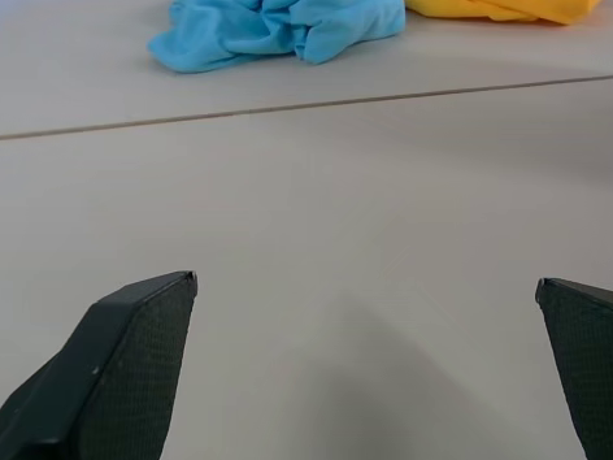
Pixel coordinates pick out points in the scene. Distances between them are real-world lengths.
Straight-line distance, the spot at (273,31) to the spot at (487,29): 0.189 m.
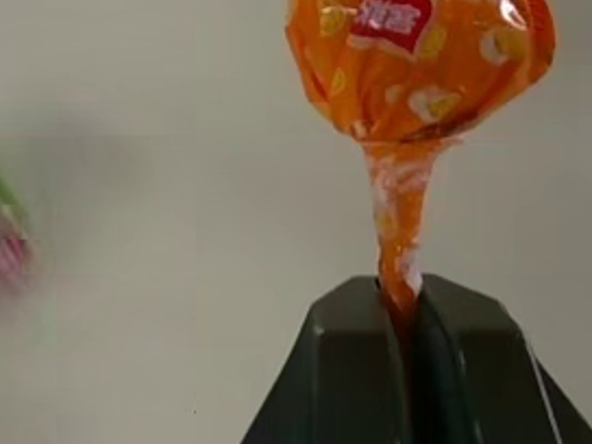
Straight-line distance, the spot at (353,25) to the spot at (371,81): 0.006 m.
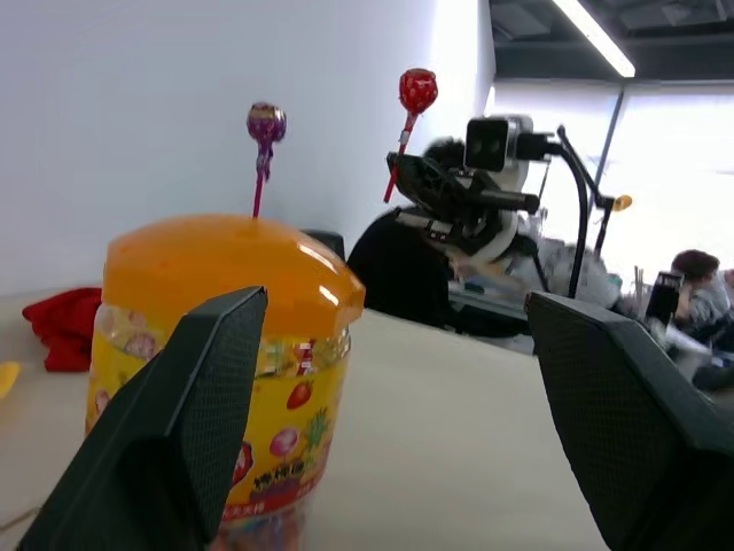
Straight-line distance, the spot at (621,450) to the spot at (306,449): 0.188 m.
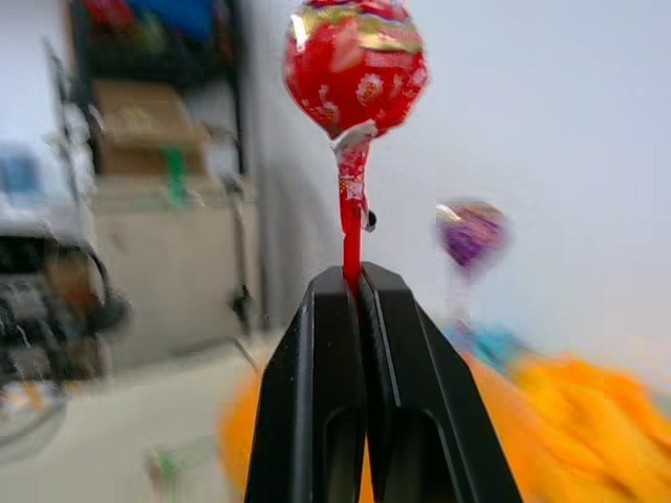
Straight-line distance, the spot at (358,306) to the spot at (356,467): 0.031 m.
